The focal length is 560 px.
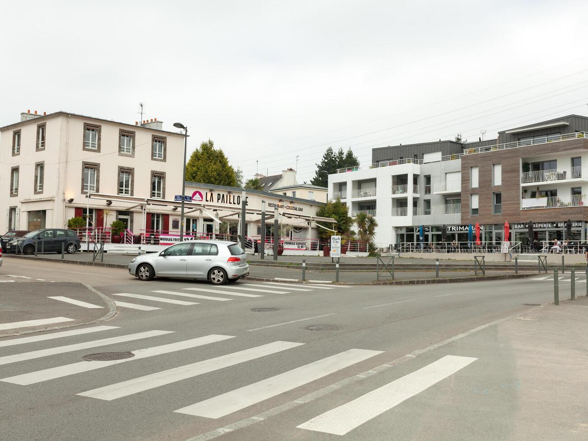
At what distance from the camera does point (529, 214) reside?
162 feet

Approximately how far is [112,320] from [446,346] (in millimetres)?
6712

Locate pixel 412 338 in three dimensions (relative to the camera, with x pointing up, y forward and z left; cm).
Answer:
(-195, 923, -197)

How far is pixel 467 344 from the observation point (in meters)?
8.61

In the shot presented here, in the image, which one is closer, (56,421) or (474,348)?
(56,421)

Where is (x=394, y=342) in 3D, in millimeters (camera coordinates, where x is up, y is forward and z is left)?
(-1928, 8782, -1590)

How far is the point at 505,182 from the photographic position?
51734 millimetres

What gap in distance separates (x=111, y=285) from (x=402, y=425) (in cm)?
1516

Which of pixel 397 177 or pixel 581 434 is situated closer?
pixel 581 434

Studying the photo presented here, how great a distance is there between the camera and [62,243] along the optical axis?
30.2m

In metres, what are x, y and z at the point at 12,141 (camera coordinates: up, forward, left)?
(6.48, 45.11, 22.99)

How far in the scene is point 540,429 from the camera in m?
4.66

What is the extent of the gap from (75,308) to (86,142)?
32.3m

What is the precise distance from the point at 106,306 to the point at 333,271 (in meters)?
15.6

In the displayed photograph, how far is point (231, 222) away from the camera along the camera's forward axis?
50289mm

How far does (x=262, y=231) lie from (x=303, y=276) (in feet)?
38.9

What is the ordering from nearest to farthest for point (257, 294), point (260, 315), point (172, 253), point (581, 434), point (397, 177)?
point (581, 434), point (260, 315), point (257, 294), point (172, 253), point (397, 177)

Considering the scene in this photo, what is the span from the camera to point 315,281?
21306 mm

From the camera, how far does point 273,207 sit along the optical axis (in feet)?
176

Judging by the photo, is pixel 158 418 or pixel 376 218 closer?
pixel 158 418

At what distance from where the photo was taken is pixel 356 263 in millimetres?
31241

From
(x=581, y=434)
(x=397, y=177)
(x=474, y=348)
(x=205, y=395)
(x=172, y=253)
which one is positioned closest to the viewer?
(x=581, y=434)

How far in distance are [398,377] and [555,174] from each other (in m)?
48.2
